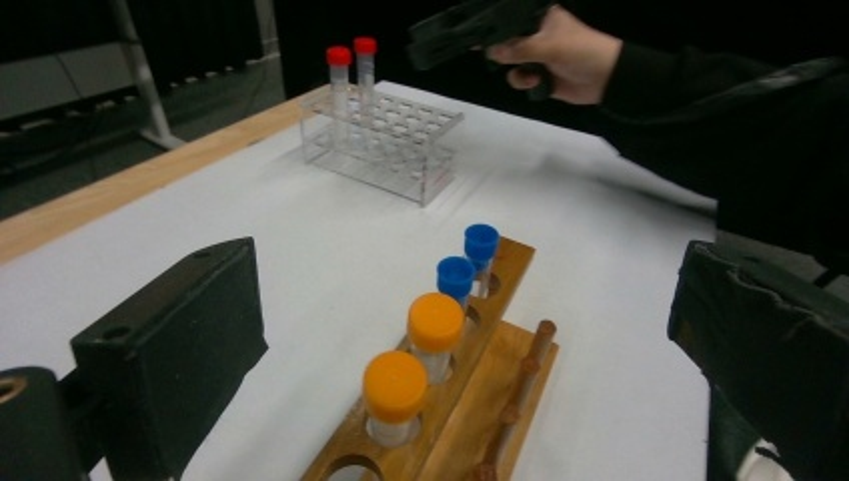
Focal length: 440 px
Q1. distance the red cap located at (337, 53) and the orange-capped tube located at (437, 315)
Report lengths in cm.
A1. 32.7

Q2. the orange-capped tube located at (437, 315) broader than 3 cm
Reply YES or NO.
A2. NO

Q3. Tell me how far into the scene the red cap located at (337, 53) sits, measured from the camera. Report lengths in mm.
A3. 403

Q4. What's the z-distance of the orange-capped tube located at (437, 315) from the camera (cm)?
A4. 16.1

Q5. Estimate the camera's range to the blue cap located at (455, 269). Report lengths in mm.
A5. 191

